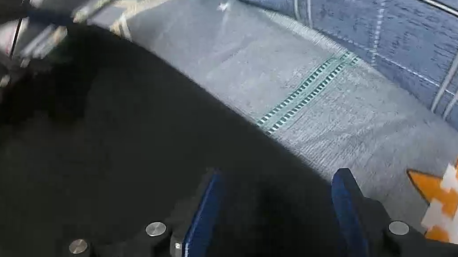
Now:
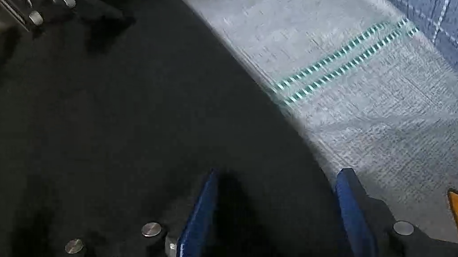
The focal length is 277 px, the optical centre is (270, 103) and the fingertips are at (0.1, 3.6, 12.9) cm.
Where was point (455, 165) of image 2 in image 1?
[409, 152]
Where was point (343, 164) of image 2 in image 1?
[322, 168]
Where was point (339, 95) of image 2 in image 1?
[308, 119]
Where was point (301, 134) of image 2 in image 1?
[286, 152]
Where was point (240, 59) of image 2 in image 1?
[225, 105]
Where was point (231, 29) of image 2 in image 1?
[211, 81]
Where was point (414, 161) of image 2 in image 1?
[375, 156]
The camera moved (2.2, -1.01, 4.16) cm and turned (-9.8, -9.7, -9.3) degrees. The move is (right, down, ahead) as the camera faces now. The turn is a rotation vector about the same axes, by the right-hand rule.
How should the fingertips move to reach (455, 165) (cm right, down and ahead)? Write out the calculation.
Same point in image 1: (409, 152)
Lens distortion: significant, but it mostly cancels in the depth
With the camera's turn undone = (409, 152) rotated by (9.8, 9.7, 9.3) degrees = (462, 134)
Shift in y = 134 - 165 = -31 px
Pixels from centre = 134 - 103 = 31 px
Depth = (focal length * move down - pixels from centre * move ahead) / shift = (277 * (-1.01) - 31 * 4.16) / (-31) = (-279.77 - 128.96) / (-31) = -408.73 / (-31) = 13.2 cm
Right of the camera: about 10.8 cm
Down from the camera: about 3.6 cm
From the fingertips = (right, down, depth) - fingertips = (10.8, 3.6, 13.2) - (0.1, 3.6, 12.9) = (10.7, 0.0, 0.3) cm
Between the fingers? no
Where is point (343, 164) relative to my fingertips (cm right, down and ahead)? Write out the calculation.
Same point in image 1: (322, 168)
Lens distortion: small
With the camera's turn undone = (322, 168) rotated by (9.8, 9.7, 9.3) degrees = (363, 133)
Shift in y = 133 - 164 = -31 px
Pixels from centre = 133 - 103 = 30 px
Depth = (focal length * move down - pixels from centre * move ahead) / shift = (277 * (-1.01) - 30 * 4.16) / (-31) = (-279.77 - 124.8) / (-31) = -404.57 / (-31) = 13.1 cm
Right of the camera: about 3.6 cm
Down from the camera: about 3.0 cm
From the fingertips = (right, down, depth) - fingertips = (3.6, 3.0, 13.1) - (0.1, 3.6, 12.9) = (3.5, -0.6, 0.2) cm
Between the fingers? maybe
